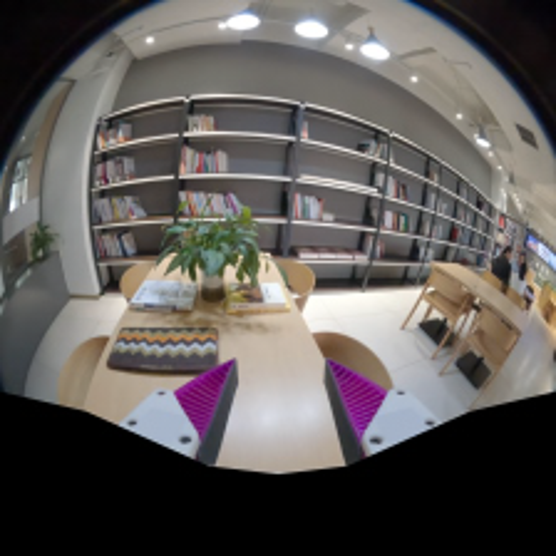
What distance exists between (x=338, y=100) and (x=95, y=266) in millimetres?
3281

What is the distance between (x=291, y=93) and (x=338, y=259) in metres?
1.933

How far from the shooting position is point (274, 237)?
93.07 inches

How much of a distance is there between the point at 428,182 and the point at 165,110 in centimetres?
328.2

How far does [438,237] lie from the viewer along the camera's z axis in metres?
2.684

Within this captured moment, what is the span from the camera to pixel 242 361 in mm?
566

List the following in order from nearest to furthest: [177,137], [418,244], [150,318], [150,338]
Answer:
1. [150,338]
2. [150,318]
3. [177,137]
4. [418,244]

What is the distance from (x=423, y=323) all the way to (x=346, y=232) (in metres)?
1.439

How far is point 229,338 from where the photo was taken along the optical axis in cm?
64.2

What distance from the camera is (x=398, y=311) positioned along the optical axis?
227.0cm

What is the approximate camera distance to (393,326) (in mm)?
1995

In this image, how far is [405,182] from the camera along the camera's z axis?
7.675 ft

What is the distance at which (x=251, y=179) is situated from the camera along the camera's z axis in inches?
80.82

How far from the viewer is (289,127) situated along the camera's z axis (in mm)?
1857

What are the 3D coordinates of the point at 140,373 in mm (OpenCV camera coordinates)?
(-371, 258, 451)

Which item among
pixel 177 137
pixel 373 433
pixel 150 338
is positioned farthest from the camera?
pixel 177 137

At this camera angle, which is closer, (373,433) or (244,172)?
(373,433)

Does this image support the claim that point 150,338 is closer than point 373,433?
No

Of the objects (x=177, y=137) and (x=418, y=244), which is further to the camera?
(x=418, y=244)

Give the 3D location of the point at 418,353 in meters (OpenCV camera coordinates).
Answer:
(1.292, 0.707, 1.609)

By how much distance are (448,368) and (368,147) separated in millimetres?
2386

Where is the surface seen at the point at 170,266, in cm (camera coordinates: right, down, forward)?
(-37.9, -3.7, 69.3)

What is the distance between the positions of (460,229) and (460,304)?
2.331 metres
